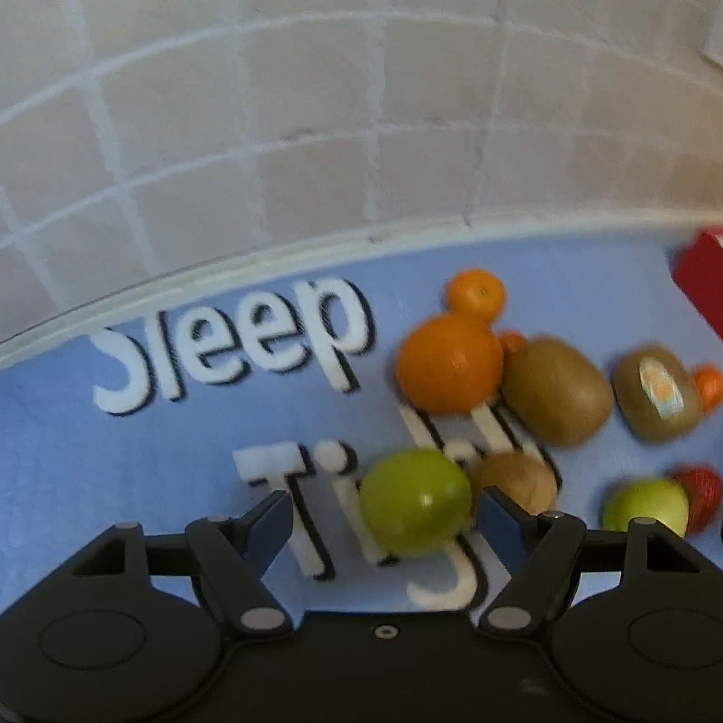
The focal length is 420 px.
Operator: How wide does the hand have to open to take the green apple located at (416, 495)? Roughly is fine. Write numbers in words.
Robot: five centimetres
